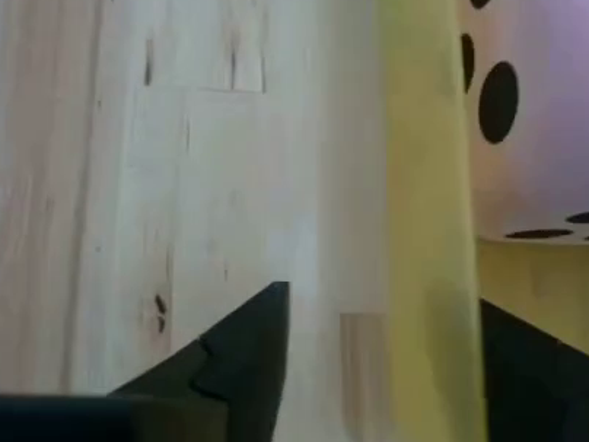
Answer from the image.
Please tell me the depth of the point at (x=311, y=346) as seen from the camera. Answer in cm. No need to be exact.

Its depth is about 14 centimetres.

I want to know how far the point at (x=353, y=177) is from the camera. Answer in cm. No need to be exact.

About 15 centimetres from the camera.

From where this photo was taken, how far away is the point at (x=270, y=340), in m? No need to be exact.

Roughly 0.08 metres from the viewpoint.

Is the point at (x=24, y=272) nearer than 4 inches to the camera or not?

No

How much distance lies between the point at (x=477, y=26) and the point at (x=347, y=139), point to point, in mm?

~53 millimetres

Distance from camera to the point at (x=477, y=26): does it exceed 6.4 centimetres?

Yes

